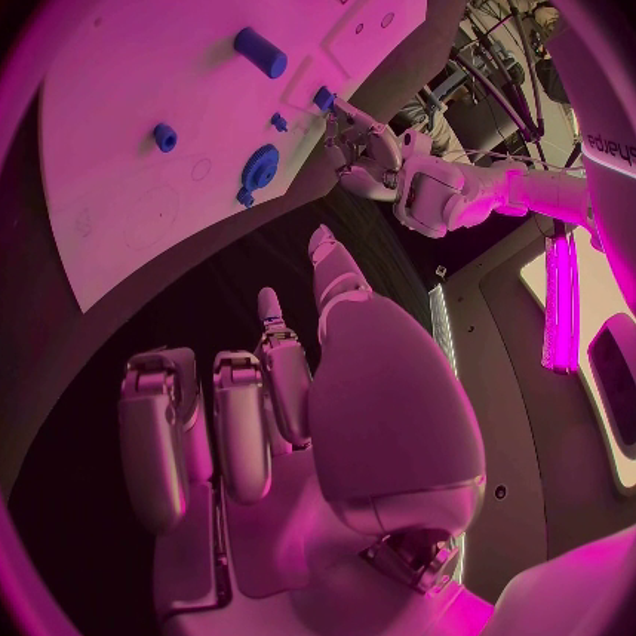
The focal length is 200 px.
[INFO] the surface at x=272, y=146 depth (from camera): 22.7 cm
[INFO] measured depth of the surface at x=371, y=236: 191.4 cm
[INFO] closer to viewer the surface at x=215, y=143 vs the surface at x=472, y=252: The surface at x=215, y=143
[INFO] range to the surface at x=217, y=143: 15.2 cm
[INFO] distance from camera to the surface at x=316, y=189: 58.8 cm
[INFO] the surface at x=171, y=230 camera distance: 18.4 cm
